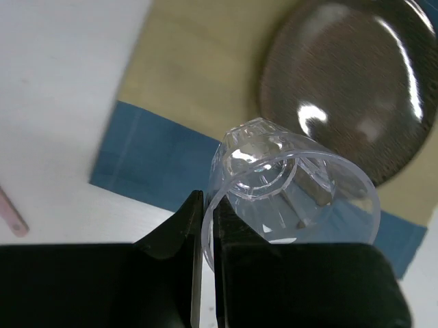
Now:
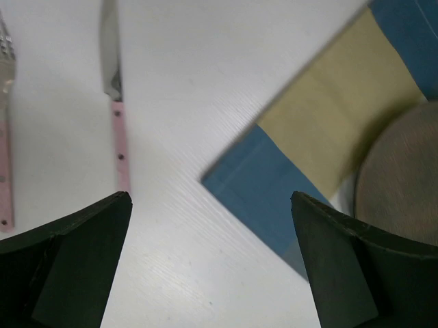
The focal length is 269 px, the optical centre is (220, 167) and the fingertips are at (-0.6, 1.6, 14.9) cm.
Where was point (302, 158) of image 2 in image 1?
[188, 116]
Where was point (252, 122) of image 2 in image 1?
[114, 101]
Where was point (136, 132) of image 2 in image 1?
out of view
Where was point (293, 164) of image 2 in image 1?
[182, 126]
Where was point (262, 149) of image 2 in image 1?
[140, 124]
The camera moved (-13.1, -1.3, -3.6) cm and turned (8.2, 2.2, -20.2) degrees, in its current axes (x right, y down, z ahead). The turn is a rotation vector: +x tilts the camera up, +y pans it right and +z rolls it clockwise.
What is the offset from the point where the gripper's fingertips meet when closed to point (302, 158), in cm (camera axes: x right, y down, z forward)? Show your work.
In image 1: (188, 116)
Lens distortion: small
Without the rotation = (188, 116) rotated by (-8.2, -2.2, 20.2) degrees = (191, 145)
Shift in x = 191 − 302 = -111 px
Pixels from centre = 191 − 220 = -29 px
Depth = (focal length × move right − pixels from centre × move ahead) ÷ shift = (269 × (-13.1) − (-29) × (-3.6)) ÷ (-111) = (-3523.9 − 104.4) ÷ (-111) = -3628.3 ÷ (-111) = 32.7 cm
Right of the camera = (x − centre x) × depth ÷ focal length = (302 − 220) × 32.7 ÷ 269 = 10.0 cm
Down from the camera = (y − centre y) × depth ÷ focal length = (158 − 167) × 32.7 ÷ 269 = -1.1 cm
Offset = (right, down, depth) − fingertips = (10.0, -1.1, 32.7) − (-0.6, 1.6, 14.9) = (10.6, -2.7, 17.8) cm
Would closing now pinch that exact spot? no
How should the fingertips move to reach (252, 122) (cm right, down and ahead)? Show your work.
In image 1: (114, 101)
Lens distortion: small
Without the rotation = (114, 101) rotated by (-8.2, -2.2, 20.2) degrees = (128, 106)
Shift in x = 128 − 252 = -124 px
Pixels from centre = 128 − 220 = -92 px
Depth = (focal length × move right − pixels from centre × move ahead) ÷ shift = (269 × (-13.1) − (-92) × (-3.6)) ÷ (-124) = (-3523.9 − 331.2) ÷ (-124) = -3855.1 ÷ (-124) = 31.1 cm
Right of the camera = (x − centre x) × depth ÷ focal length = (252 − 220) × 31.1 ÷ 269 = 3.7 cm
Down from the camera = (y − centre y) × depth ÷ focal length = (122 − 167) × 31.1 ÷ 269 = -5.2 cm
Offset = (right, down, depth) − fingertips = (3.7, -5.2, 31.1) − (-0.6, 1.6, 14.9) = (4.3, -6.8, 16.2) cm
Would closing now pinch that exact spot? no
